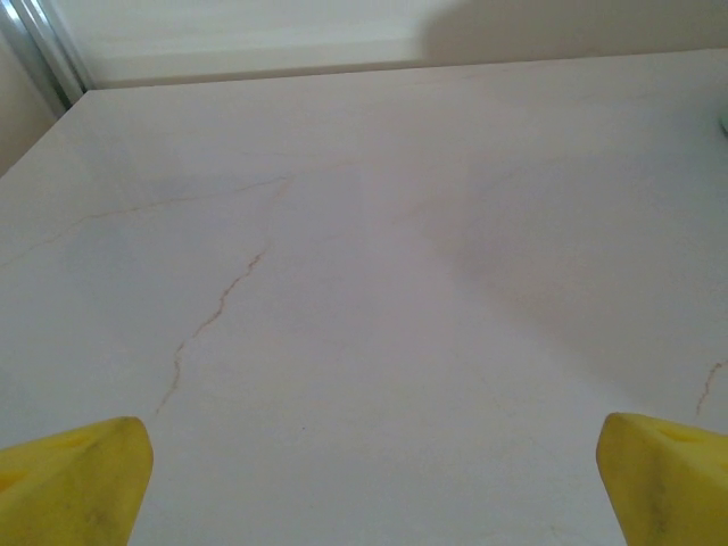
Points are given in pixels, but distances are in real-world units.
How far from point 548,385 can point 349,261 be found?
0.362ft

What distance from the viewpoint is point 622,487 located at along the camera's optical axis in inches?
3.36

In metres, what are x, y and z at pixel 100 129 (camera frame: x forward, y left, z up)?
(0.360, 0.215, 0.116)

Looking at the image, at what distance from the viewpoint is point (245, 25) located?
0.395 m

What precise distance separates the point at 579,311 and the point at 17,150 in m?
0.433

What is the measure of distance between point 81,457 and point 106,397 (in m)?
0.132

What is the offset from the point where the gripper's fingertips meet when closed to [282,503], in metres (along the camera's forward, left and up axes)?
(0.061, 0.030, -0.045)

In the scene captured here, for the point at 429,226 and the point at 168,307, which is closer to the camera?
the point at 168,307

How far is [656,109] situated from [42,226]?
16.43 inches

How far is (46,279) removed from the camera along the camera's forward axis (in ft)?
0.794

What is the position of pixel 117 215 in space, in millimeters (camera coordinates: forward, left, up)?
(277, 154, 35)

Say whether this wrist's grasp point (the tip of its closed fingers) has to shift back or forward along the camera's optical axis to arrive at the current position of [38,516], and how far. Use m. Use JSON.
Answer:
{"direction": "back", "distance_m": 0.029}

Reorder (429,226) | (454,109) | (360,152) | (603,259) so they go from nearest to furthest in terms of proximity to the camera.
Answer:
1. (603,259)
2. (429,226)
3. (360,152)
4. (454,109)

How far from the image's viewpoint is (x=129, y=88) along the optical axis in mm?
412

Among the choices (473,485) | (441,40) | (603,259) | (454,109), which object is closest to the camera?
(473,485)

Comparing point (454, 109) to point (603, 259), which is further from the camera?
point (454, 109)

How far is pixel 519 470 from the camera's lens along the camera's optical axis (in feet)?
0.509

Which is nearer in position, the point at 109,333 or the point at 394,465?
the point at 394,465

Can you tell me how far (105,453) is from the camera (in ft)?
0.263

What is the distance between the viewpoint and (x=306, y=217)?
0.852 ft

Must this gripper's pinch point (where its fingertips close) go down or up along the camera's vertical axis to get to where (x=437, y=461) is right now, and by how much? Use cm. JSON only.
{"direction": "down", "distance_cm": 3.3}

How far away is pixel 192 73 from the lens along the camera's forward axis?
426 mm

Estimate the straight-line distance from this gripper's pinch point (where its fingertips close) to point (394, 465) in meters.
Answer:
0.075

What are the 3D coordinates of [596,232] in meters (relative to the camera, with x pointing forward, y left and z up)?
(0.233, -0.121, 0.021)

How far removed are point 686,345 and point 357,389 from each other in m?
0.137

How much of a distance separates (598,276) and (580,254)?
1.6 centimetres

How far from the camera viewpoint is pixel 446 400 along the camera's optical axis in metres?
0.175
